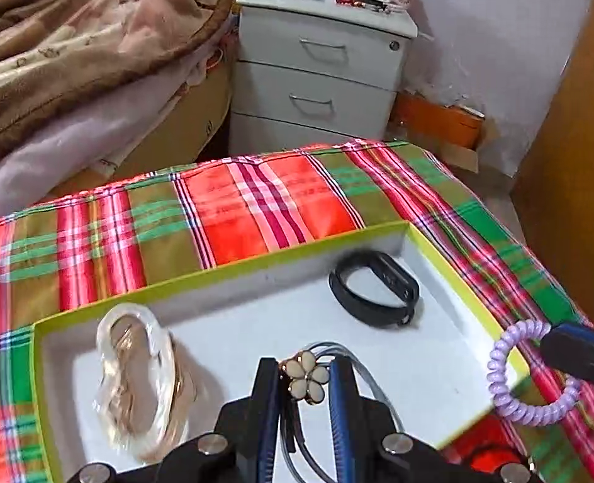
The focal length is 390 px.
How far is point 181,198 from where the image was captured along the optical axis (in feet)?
1.040

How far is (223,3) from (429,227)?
2.501 feet

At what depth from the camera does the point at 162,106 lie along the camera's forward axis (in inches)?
25.50

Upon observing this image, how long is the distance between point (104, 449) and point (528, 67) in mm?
1484

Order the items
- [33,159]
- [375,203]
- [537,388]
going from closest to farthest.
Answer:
[537,388] → [375,203] → [33,159]

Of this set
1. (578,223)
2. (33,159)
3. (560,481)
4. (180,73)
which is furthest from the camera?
(578,223)

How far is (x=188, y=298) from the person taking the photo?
0.237 meters

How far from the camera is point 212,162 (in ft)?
1.168

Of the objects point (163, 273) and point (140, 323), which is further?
point (163, 273)

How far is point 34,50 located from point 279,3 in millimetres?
592

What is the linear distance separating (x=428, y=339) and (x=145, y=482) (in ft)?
0.768

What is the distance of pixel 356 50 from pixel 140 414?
0.826 meters

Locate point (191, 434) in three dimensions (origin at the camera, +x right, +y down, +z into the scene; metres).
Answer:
(-0.059, 0.105, 0.188)

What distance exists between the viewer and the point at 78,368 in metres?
0.203

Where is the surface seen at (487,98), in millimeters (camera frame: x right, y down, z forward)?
(661, -512, 1177)

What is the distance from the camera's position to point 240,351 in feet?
0.761

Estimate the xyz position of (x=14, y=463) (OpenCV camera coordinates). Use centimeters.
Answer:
(-16.5, 12.4, 15.1)

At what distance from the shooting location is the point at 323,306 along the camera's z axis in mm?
266

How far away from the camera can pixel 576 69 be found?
952mm

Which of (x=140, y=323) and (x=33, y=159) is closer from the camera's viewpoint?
(x=140, y=323)

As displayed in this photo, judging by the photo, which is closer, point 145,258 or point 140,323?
point 140,323

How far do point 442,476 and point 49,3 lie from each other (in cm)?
133.9

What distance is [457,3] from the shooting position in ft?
3.336
